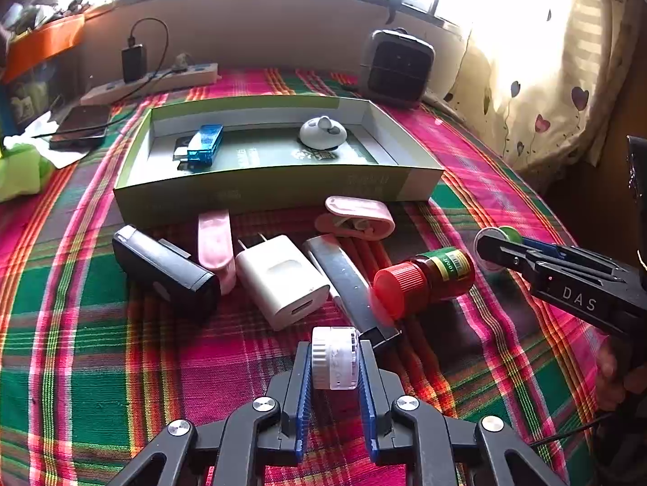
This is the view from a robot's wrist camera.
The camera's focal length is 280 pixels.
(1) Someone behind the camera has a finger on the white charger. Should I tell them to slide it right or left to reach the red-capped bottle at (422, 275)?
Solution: right
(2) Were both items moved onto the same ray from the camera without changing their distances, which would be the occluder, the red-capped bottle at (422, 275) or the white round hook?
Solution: the red-capped bottle
